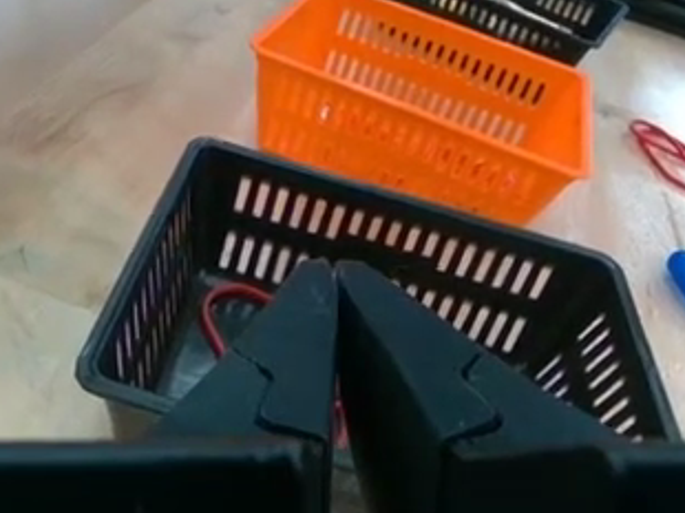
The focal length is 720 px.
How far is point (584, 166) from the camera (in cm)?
29.4
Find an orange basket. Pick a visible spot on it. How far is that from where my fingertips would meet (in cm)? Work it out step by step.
Where the fingertips would meet: pixel (330, 285), depth ≈ 11.0 cm
Orange basket: pixel (394, 60), depth ≈ 40.0 cm
Ahead = object depth - fingertip depth = 40.0 - 11.0 = 29.0 cm
Right of the fingertips ≈ 6.3 cm
Down from the fingertips ≈ -7.4 cm
Total distance = √(ahead² + right² + down²) = √(29.0² + 6.3² + (-7.4)²) = 30.6 cm
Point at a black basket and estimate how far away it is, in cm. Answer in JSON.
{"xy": [560, 1], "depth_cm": 52.3}
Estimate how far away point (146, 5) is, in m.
0.46
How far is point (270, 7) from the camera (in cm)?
50.3
